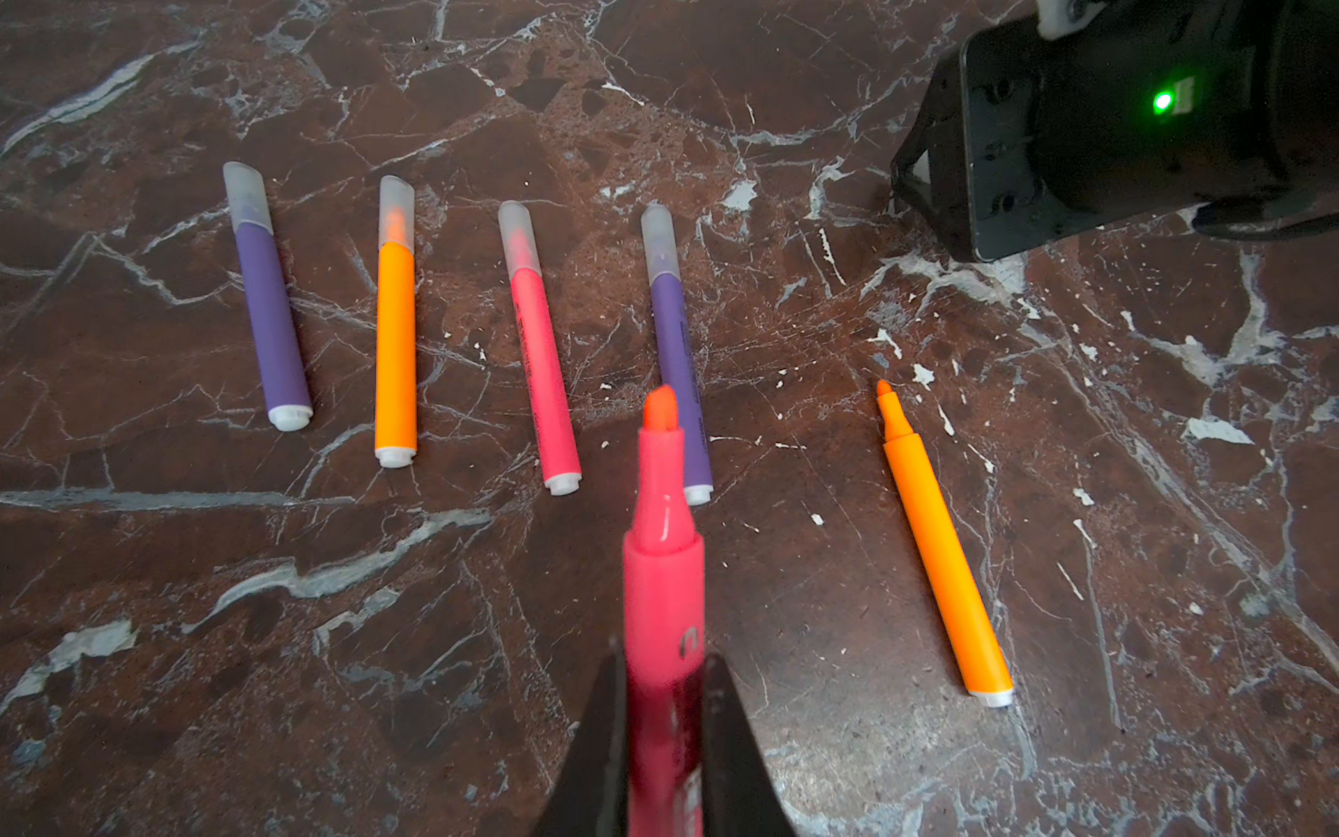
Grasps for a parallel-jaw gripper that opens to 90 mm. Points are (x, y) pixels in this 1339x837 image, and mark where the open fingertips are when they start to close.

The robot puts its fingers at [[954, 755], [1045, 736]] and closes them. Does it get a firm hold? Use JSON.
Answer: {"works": false, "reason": "misses"}

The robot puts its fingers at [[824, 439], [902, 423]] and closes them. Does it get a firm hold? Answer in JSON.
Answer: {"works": false, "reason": "off_balance"}

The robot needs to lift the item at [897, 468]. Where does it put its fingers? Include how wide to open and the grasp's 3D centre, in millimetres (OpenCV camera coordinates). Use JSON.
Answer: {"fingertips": [[884, 540], [964, 520]], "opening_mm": 36, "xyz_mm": [108, 45, 197]}

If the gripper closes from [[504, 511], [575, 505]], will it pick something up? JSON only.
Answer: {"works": false, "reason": "slips"}

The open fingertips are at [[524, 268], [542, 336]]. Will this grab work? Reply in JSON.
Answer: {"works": false, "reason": "too_narrow"}

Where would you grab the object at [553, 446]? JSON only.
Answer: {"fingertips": [[501, 352], [579, 333]]}

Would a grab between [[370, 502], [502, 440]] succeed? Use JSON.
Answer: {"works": false, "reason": "misses"}

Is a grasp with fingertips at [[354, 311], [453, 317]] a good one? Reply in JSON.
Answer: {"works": true}

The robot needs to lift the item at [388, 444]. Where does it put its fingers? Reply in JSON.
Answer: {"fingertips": [[365, 324], [441, 312]]}

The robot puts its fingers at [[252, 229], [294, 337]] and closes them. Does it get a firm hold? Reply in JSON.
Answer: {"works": false, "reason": "too_narrow"}

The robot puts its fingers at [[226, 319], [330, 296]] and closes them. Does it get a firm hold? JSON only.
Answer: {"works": true}

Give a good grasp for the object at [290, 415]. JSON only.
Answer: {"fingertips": [[239, 307], [311, 280]]}

